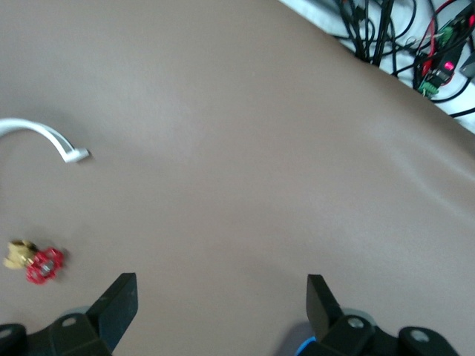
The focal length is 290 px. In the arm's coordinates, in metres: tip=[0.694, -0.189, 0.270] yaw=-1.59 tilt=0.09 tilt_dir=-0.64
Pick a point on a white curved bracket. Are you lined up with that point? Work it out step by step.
White curved bracket: pixel (70, 153)
Where the gripper would land: (224, 219)
Gap right in the image ≈ -0.216 m
Gap up in the image ≈ 0.102 m
Image right, in the arm's axes = (cos(yaw), sin(yaw)) = (cos(-1.59), sin(-1.59)) = (-0.019, -1.000)
Image up, in the arm's axes = (-sin(yaw), cos(yaw)) = (1.000, -0.019)
Move = gap right * image right + gap up * image up = -0.216 * (-0.019, -1.000) + 0.102 * (1.000, -0.019) = (0.106, 0.214) m
New position = tip + move = (0.694, -0.189) + (0.106, 0.214) = (0.800, 0.025) m
Distance to move = sqrt(0.106^2 + 0.214^2) = 0.239 m
Lined up (within 0.02 m)? 0.239 >= 0.02, so no
